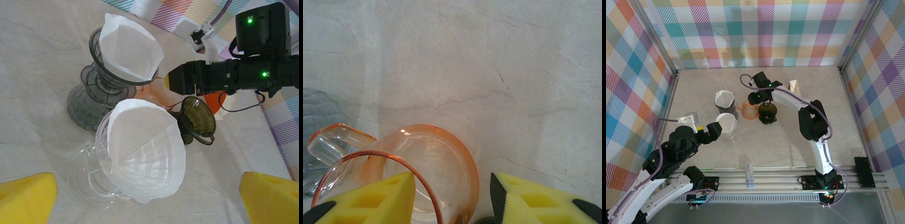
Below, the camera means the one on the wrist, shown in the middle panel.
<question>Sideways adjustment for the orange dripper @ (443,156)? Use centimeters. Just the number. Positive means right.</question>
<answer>-0.8</answer>
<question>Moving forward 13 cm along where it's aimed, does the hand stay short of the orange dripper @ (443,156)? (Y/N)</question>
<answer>N.</answer>
